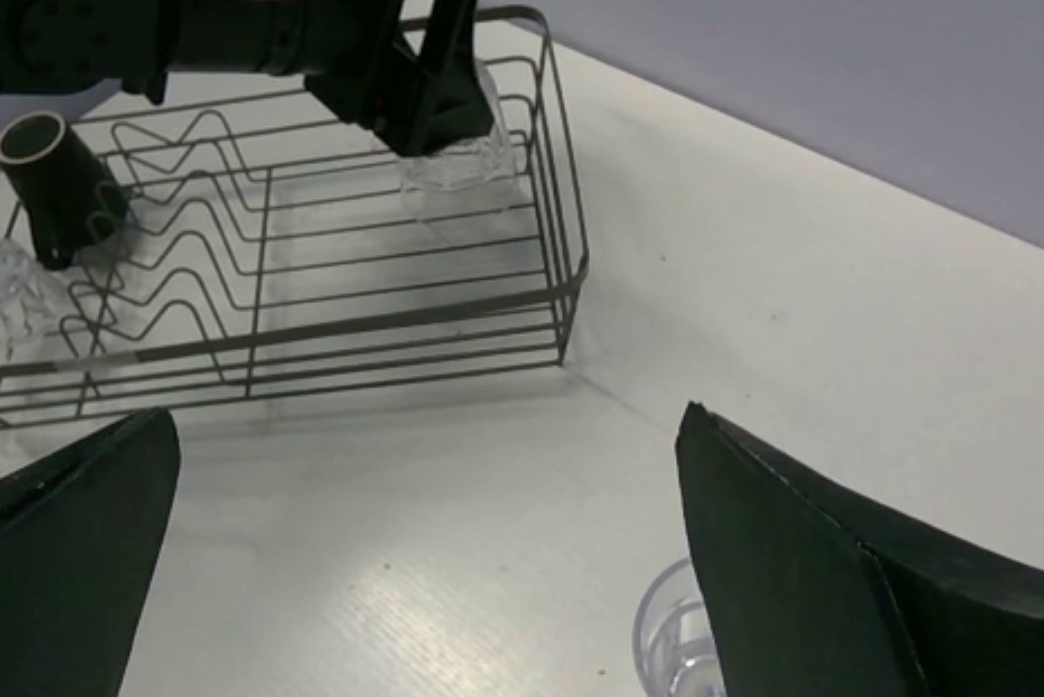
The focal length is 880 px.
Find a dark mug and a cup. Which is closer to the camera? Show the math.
Dark mug: at (75, 202), depth ~ 60.3 cm
Cup: at (673, 644), depth ~ 43.8 cm
Comparison: 43.8 < 60.3
Closer to the camera: cup
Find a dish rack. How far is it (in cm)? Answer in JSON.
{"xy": [285, 270], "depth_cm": 62.1}
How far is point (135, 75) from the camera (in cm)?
37.4
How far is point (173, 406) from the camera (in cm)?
56.3
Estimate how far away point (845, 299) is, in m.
0.551
